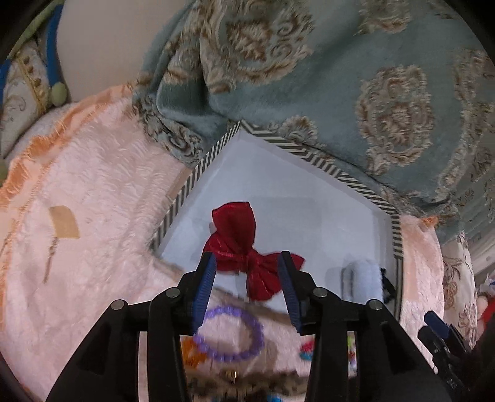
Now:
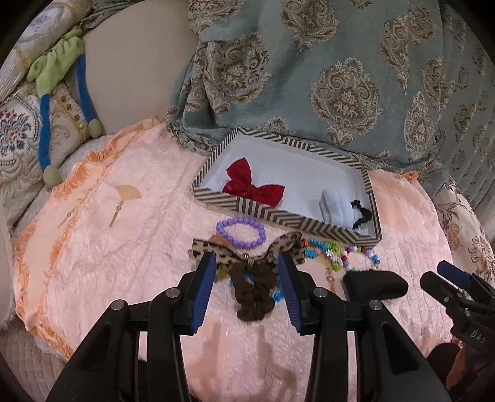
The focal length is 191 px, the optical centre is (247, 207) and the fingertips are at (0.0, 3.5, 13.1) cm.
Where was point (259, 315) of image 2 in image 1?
out of view
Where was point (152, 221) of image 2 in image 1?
[93, 293]
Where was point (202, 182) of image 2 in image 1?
[169, 230]
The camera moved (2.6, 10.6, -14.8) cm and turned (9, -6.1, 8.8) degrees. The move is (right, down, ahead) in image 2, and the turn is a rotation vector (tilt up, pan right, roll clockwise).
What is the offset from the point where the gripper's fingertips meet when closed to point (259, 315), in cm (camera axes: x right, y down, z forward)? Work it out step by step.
In image 1: out of view, so can't triangulate
Depth by eye ≈ 18.7 cm
Right of the camera ≈ 1.3 cm
Down from the camera ≈ 11.9 cm
From the fingertips = (right, down, depth) − fingertips = (1.3, 11.9, 18.7) − (0.0, 3.5, 13.1) = (1.3, 8.4, 5.6) cm
Between the fingers? no
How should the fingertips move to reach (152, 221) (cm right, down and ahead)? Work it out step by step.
In image 1: (93, 293)
Lens distortion: too large to triangulate
Depth by eye ≈ 27.6 cm
Right of the camera ≈ -15.3 cm
Down from the camera ≈ 2.3 cm
From the fingertips = (right, down, depth) − fingertips = (-15.3, 2.3, 27.6) − (0.0, 3.5, 13.1) = (-15.3, -1.2, 14.5) cm
Between the fingers? no
